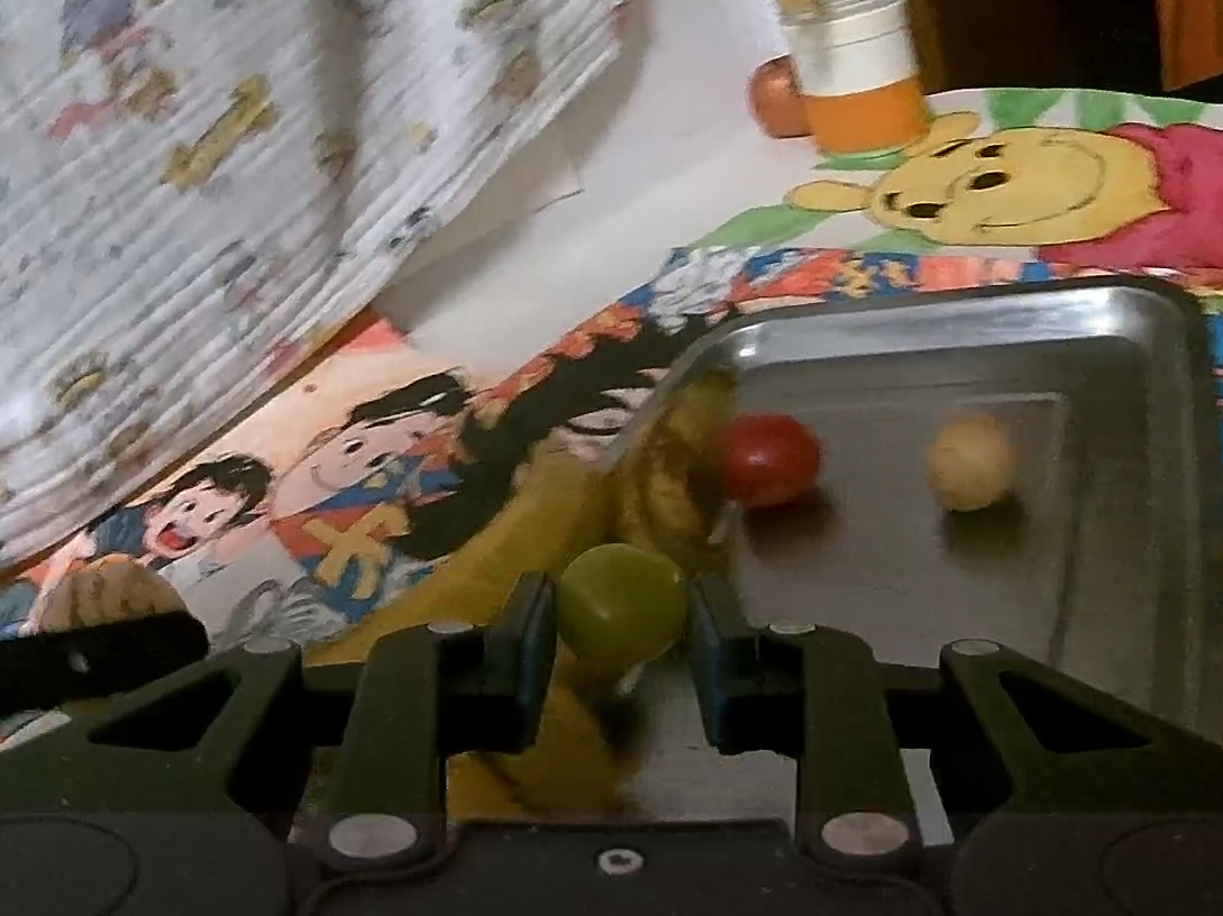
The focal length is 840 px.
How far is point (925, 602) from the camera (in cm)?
20.2
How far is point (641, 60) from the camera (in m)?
0.56
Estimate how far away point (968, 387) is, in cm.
26.6
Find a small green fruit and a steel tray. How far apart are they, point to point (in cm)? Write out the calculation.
Small green fruit: pixel (618, 600), depth: about 13.4 cm
Steel tray: pixel (1105, 338), depth: about 25.3 cm
Gap in the image plane: about 17.4 cm
Depth gap = 25.3 - 13.4 = 11.9 cm
Total distance = sqrt(gap in the image plane^2 + depth gap^2) = sqrt(17.4^2 + 11.9^2) = 21.1 cm
